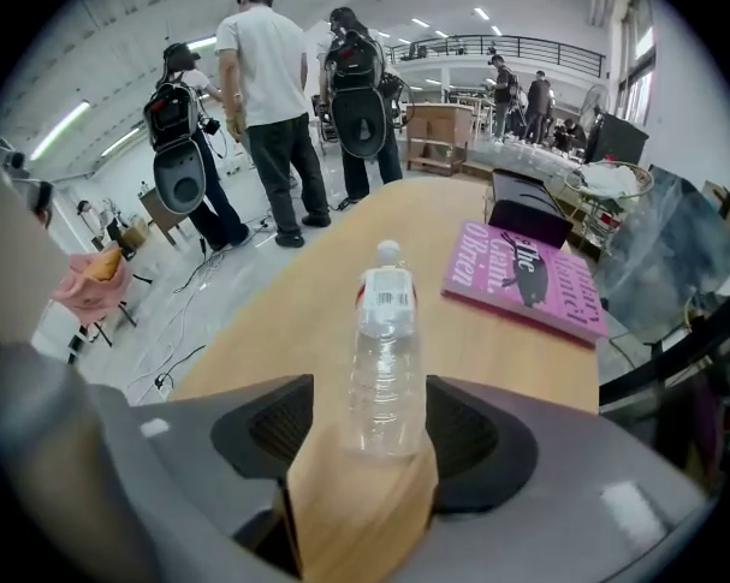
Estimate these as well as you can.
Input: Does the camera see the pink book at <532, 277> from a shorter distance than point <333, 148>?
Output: Yes
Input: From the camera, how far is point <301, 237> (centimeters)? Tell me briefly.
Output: Approximately 113.1 cm.
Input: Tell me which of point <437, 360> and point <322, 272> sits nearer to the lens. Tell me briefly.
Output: Point <437, 360> is nearer.
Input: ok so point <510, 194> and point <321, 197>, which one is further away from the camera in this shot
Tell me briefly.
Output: The more distant is point <321, 197>.
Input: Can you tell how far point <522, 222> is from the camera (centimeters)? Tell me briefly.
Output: Maybe 23.4 cm.
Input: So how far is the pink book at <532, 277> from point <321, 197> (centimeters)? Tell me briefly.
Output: Approximately 126.4 cm.
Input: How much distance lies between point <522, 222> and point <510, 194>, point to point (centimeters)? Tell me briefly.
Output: My estimate is 8.4 cm.
